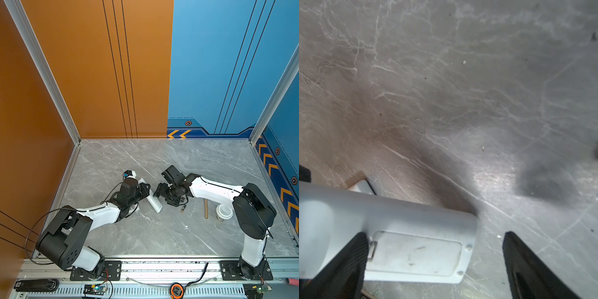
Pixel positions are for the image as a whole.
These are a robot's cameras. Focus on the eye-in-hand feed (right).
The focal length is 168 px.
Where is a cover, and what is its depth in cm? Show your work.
Pixel: (414, 255)
Opposite edges: (413, 274), (416, 236)
Apparent span = sqrt((416 - 413)**2 + (274 - 236)**2) = 38 px
True span ~ 2.6 cm
Depth = focal length * true span / apparent span = 168 * 2.6 / 38 = 11.5 cm
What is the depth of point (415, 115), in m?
0.132
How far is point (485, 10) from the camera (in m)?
0.088
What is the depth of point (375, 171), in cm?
18.2
